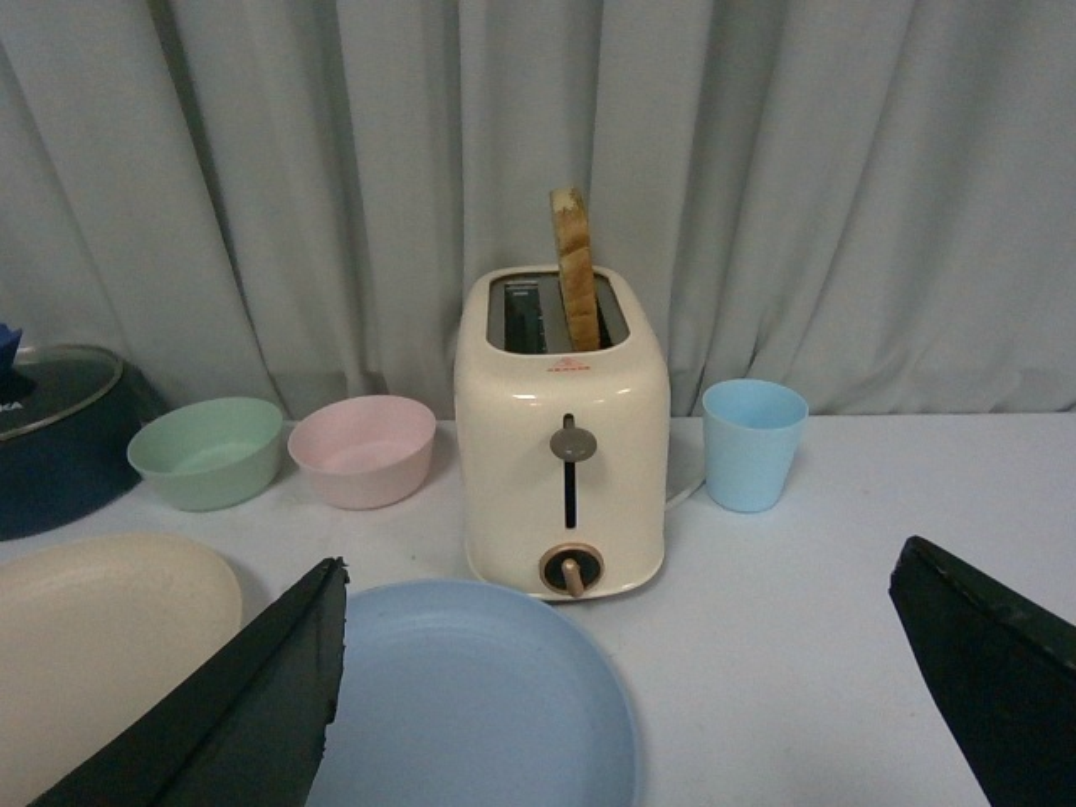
<question>Which side of the photo is the pot located at (69, 407) on, left or right?</question>
<answer>Left.</answer>
<question>The blue cup lands on which side, left or right, if the image is flipped top-to-bottom?</question>
<answer>Right.</answer>
<question>If the photo were rotated 180 degrees, which side would the blue cup end up on, right or left?</question>
<answer>Left.</answer>
